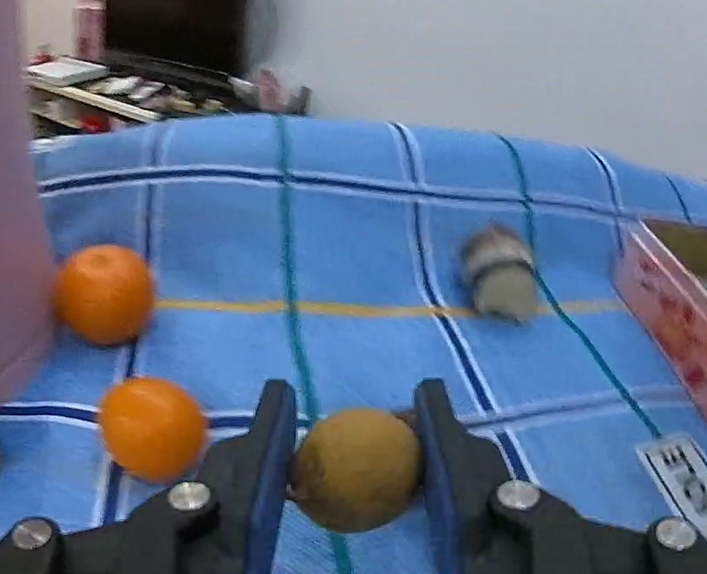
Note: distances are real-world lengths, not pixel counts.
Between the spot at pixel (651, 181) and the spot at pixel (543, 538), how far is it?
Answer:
around 38.3cm
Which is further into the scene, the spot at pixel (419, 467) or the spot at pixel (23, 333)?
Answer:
the spot at pixel (23, 333)
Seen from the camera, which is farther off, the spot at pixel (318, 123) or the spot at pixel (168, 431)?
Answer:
the spot at pixel (318, 123)
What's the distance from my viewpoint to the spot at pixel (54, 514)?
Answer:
around 14.6cm
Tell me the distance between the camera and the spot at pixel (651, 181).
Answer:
around 36.5cm
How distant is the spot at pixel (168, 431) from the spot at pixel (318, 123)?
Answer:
around 22.5cm
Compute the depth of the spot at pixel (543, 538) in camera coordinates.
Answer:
around 6.7cm
